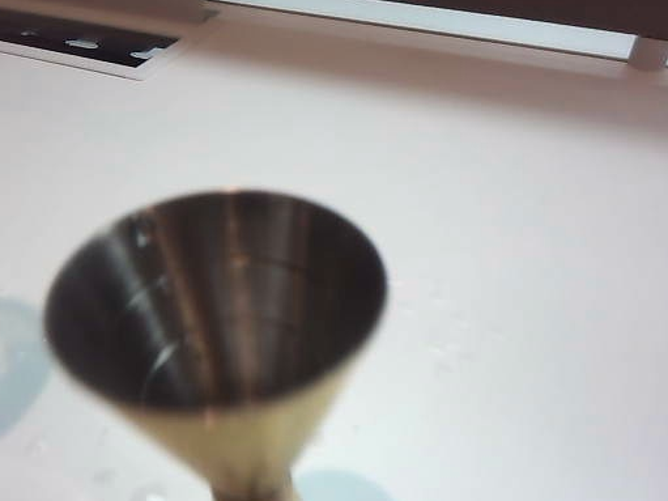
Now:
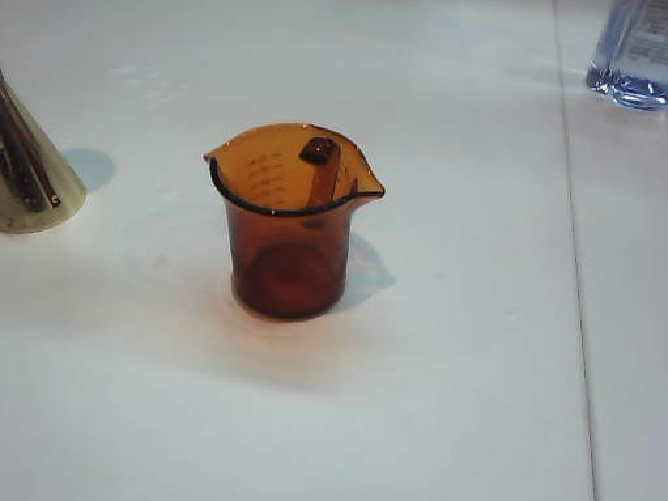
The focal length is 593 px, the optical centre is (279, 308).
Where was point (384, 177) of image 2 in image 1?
out of view
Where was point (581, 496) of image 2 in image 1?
out of view
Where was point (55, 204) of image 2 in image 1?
out of view
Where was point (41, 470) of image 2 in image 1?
out of view
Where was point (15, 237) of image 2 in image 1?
out of view
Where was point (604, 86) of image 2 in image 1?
out of view
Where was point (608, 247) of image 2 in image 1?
out of view
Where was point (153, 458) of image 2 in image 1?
out of view
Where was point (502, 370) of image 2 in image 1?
out of view
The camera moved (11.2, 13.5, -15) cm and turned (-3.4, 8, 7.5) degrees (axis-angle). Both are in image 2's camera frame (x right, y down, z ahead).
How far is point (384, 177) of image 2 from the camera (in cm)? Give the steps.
Same point in image 1: out of view, so can't triangulate
Depth by eye ≈ 32.0 cm
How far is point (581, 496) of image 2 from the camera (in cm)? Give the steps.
Same point in image 1: out of view, so can't triangulate
Depth by eye ≈ 19.8 cm
